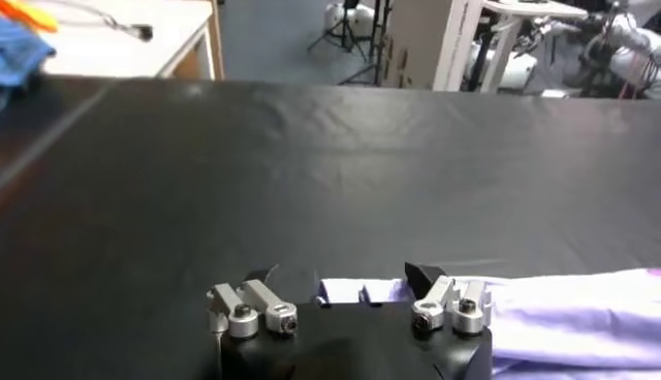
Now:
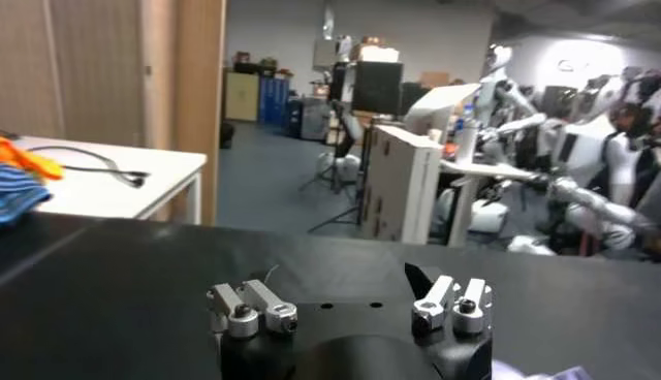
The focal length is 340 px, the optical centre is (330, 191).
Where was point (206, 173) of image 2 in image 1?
[211, 29]
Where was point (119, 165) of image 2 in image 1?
[116, 18]
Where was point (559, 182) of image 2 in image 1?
[617, 21]
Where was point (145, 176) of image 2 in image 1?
[149, 28]
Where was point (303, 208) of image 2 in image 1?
[314, 69]
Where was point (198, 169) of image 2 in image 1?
[206, 22]
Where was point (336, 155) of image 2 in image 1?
[345, 6]
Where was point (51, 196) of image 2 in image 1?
[55, 51]
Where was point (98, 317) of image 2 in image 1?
[157, 179]
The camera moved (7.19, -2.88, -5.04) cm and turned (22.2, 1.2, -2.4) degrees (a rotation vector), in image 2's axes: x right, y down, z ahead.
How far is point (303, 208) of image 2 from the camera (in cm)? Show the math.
Match in image 1: (314, 69)
Lens distortion: small
Corrected for the turn = (314, 69) rotated by (-22.2, -1.2, 2.4) degrees = (310, 205)
Disparity in x = 310 - 303 = 7 px, too small to triangulate
Depth by eye ≈ 299.5 cm
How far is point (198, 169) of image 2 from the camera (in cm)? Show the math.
Match in image 1: (206, 22)
Lens distortion: small
Corrected for the turn = (206, 22) rotated by (-22.2, -1.2, 2.4) degrees = (215, 161)
Disparity in x = 215 - 198 = 17 px
Pixels from centre = 215 - 330 = -115 px
Depth = (focal length × move right - pixels from centre × move ahead) / disparity = (340 × 7.19 - (-115) × (-5.04)) / 17 = (2444.6 - 579.6) / 17 = 1865 / 17 = 109.7 cm
